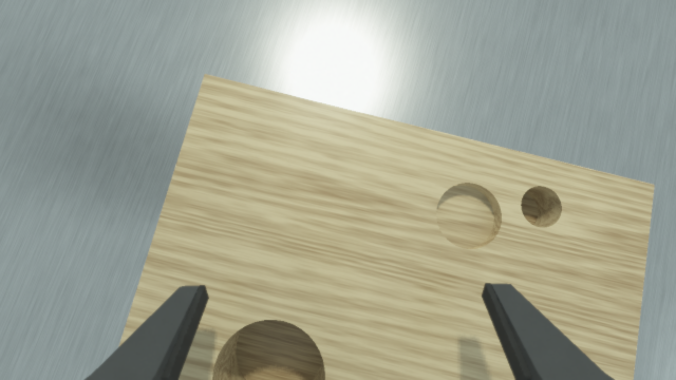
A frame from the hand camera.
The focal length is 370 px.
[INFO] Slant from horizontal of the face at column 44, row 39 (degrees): 0
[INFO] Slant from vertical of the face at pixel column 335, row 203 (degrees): 90
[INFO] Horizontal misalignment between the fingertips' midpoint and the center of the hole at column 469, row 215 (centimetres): 6
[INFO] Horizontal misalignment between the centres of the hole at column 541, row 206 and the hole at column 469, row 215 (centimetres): 3
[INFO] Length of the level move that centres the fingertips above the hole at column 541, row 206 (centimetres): 9
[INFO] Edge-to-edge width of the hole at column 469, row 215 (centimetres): 3
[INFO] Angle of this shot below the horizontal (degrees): 81
